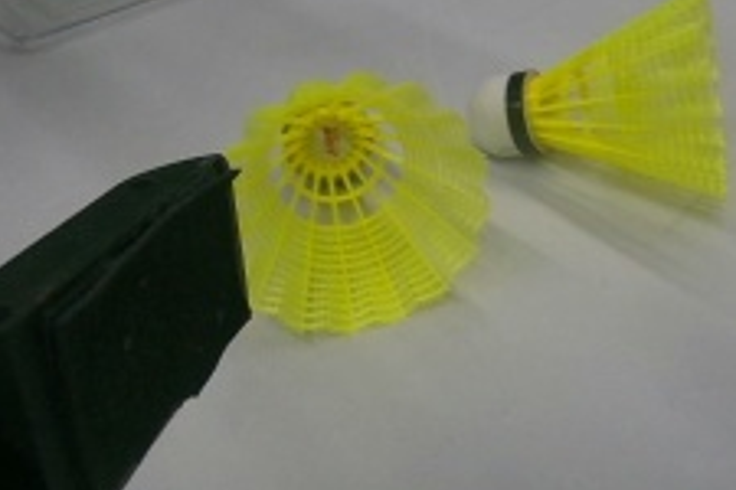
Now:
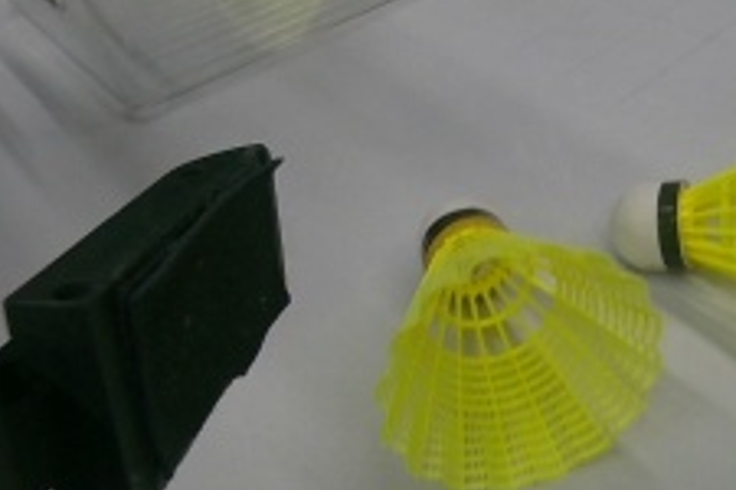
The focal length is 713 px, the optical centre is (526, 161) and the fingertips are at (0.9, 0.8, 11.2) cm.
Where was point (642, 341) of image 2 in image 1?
[473, 189]
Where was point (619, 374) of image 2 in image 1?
[456, 225]
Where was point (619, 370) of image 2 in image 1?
[456, 222]
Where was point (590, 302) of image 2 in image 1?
[431, 164]
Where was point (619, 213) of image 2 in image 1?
[473, 102]
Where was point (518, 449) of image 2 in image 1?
[361, 298]
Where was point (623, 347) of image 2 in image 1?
[458, 201]
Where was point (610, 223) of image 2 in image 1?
[467, 112]
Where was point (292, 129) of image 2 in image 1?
[182, 54]
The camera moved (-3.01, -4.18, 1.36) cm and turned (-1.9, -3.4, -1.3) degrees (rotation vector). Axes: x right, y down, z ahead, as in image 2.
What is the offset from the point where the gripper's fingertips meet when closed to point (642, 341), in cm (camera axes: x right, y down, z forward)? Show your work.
Match in image 1: (473, 189)
Lens distortion: small
With the camera's turn undone = (473, 189) rotated by (1.9, 3.4, 1.3) degrees = (515, 165)
Disparity in y = 165 - 341 = -176 px
Pixels from centre = 165 - 161 = 4 px
Depth = (focal length * move down - pixels from centre * move ahead) / disparity = (713 * (-4.18) - 4 * 1.36) / (-176) = (-2980.34 - 5.44) / (-176) = -2985.78 / (-176) = 17.0 cm
Right of the camera = (x - centre x) * depth / focal length = (642 - 526) * 17.0 / 713 = 2.8 cm
Down from the camera = (y - centre y) * depth / focal length = (341 - 161) * 17.0 / 713 = 4.3 cm
From the fingertips = (right, down, depth) - fingertips = (2.8, 4.3, 17.0) - (0.9, 0.8, 11.2) = (1.9, 3.5, 5.8) cm
Is that point where the fingertips would close? no
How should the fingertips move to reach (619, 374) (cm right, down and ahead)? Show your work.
Match in image 1: (456, 225)
Lens distortion: small
With the camera's turn undone = (456, 225) rotated by (1.9, 3.4, 1.3) degrees = (497, 200)
Disparity in y = 200 - 374 = -174 px
Pixels from centre = 200 - 161 = 39 px
Depth = (focal length * move down - pixels from centre * move ahead) / disparity = (713 * (-4.18) - 39 * 1.36) / (-174) = (-2980.34 - 53.04) / (-174) = -3033.38 / (-174) = 17.4 cm
Right of the camera = (x - centre x) * depth / focal length = (619 - 526) * 17.4 / 713 = 2.3 cm
Down from the camera = (y - centre y) * depth / focal length = (374 - 161) * 17.4 / 713 = 5.2 cm
From the fingertips = (right, down, depth) - fingertips = (2.3, 5.2, 17.4) - (0.9, 0.8, 11.2) = (1.4, 4.4, 6.2) cm
Is that point where the fingertips would close? no
